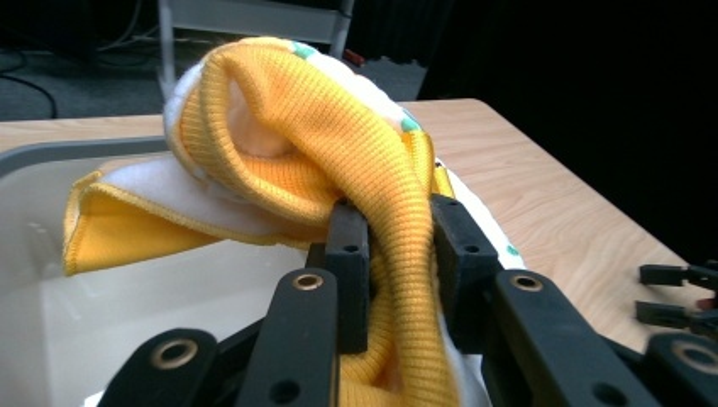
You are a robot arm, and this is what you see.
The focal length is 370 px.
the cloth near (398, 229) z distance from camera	9 cm
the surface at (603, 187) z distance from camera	100 cm
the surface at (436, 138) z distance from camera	54 cm
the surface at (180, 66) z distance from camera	169 cm
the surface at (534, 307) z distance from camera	6 cm
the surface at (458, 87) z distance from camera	143 cm
